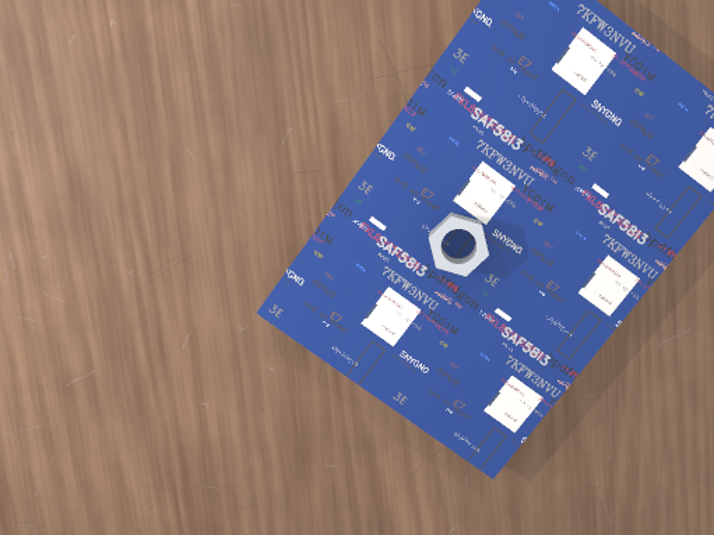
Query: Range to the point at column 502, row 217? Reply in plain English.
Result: Depth: 37.7 centimetres.
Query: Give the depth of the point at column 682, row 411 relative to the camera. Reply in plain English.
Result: It's about 40.2 centimetres away.
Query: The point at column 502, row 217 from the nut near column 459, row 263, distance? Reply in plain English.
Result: I'd say 3.2 centimetres.
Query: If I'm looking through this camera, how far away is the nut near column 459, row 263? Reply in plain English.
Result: Looks like 37.2 centimetres.
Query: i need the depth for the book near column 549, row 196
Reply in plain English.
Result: 37.3 centimetres, roughly.
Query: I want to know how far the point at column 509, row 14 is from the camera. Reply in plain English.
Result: It's 35.8 centimetres away.
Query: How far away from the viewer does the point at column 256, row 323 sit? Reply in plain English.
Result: Its depth is about 41.6 centimetres.
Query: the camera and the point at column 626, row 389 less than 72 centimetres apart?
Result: Yep
